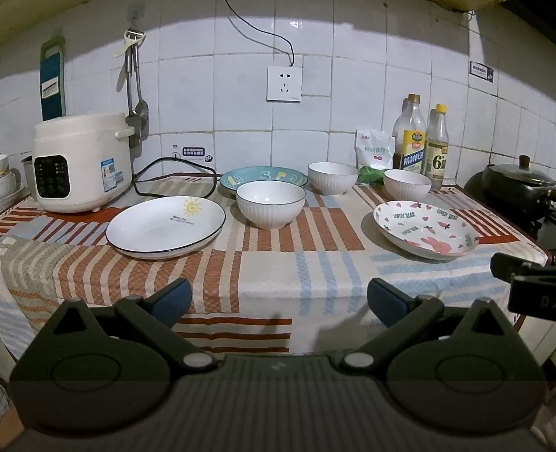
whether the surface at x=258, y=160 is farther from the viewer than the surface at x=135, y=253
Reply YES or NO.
YES
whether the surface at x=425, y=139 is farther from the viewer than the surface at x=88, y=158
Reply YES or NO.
YES
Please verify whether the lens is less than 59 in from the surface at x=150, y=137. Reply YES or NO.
YES
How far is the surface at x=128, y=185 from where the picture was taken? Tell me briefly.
Estimated at 23.5 in.
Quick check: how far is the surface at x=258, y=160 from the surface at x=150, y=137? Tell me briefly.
Around 12.1 in.
